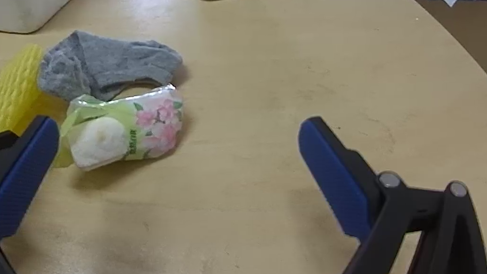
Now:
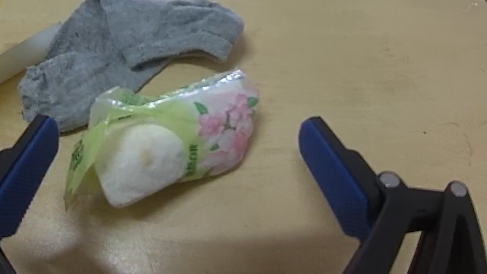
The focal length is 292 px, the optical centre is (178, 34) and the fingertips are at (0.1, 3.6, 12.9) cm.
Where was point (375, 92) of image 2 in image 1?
[293, 99]
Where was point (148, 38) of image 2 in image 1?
[112, 68]
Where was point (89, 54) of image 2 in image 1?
[69, 77]
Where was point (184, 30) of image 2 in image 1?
[139, 63]
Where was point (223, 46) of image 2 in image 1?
[166, 76]
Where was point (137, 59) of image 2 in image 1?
[103, 82]
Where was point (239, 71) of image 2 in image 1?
[170, 86]
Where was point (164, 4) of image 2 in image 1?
[126, 44]
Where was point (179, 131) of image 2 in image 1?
[122, 120]
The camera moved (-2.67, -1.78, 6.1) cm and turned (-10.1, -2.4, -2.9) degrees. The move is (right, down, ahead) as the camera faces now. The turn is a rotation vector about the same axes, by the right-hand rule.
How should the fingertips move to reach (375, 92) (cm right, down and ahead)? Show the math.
In image 1: (293, 99)
Lens distortion: too large to triangulate
Depth by eye ~ 14.4 cm
Right of the camera ~ 12.0 cm
Down from the camera ~ 3.5 cm
From the fingertips = (right, down, depth) - fingertips = (12.0, 3.5, 14.4) - (0.1, 3.6, 12.9) = (11.9, -0.1, 1.5) cm
Would closing now pinch that exact spot? no
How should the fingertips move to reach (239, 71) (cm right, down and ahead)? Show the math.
In image 1: (170, 86)
Lens distortion: small
Corrected for the turn = (170, 86) rotated by (10.1, 2.4, 2.9) degrees = (181, 34)
Shift in x = 181 - 239 = -58 px
Pixels from centre = 181 - 178 = 3 px
Depth = (focal length * move right - pixels from centre * move ahead) / shift = (292 * (-2.67) - 3 * 6.1) / (-58) = (-779.64 - 18.3) / (-58) = -797.94 / (-58) = 13.8 cm
Right of the camera = (x - centre x) * depth / focal length = (239 - 178) * 13.8 / 292 = 2.9 cm
Down from the camera = (y - centre y) * depth / focal length = (71 - 34) * 13.8 / 292 = 1.7 cm
From the fingertips = (right, down, depth) - fingertips = (2.9, 1.7, 13.8) - (0.1, 3.6, 12.9) = (2.8, -1.9, 0.9) cm
Would closing now pinch that exact spot? maybe
